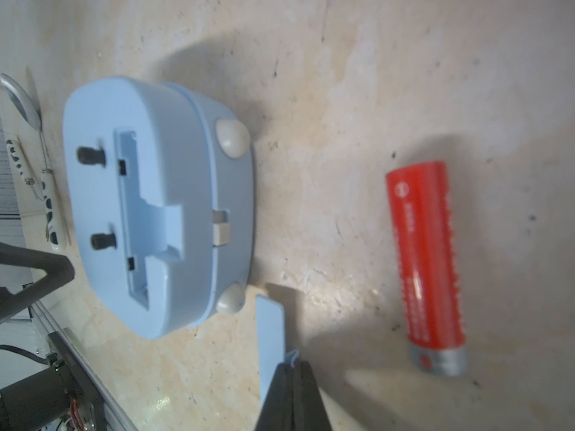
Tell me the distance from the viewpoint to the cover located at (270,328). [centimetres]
Approx. 9.3 cm
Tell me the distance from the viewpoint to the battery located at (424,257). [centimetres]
Approx. 5.4 cm
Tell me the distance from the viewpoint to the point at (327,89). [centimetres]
Approx. 7.5 cm
